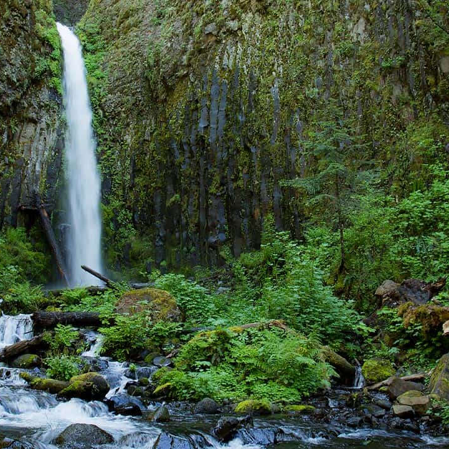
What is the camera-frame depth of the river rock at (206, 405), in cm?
592.2
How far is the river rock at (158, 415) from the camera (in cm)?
557.0
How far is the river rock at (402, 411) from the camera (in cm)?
527.7
